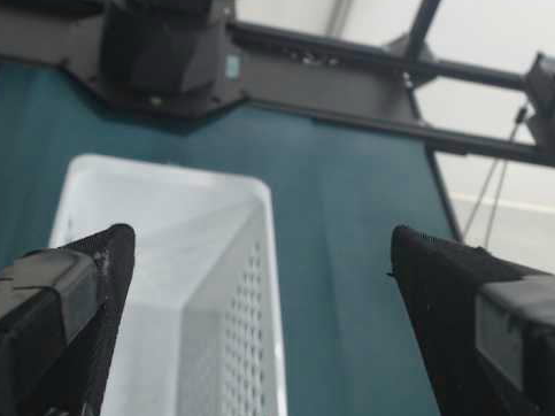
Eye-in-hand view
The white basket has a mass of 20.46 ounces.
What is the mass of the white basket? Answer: The mass of the white basket is 20.46 ounces.
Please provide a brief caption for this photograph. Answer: White basket on a teal surface
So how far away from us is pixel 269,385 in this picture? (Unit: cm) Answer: 41.8
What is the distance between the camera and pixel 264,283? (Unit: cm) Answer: 47.6
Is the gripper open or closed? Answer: The gripper is open.
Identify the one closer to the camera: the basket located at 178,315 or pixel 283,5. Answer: basket located at 178,315
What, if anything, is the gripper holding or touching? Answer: Nothing
